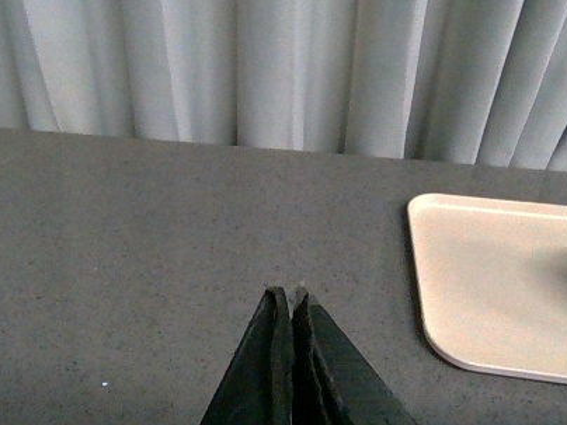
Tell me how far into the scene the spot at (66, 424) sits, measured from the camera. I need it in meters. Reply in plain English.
From the lens, the spot at (66, 424) is about 0.348m away.

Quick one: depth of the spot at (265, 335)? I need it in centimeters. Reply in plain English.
The camera is separated from the spot at (265, 335) by 8.5cm.

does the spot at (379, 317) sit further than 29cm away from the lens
yes

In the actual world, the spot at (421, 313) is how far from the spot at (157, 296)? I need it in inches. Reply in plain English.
Measured point to point, the spot at (421, 313) and the spot at (157, 296) are 8.2in apart.

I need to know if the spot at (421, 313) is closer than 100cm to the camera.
yes

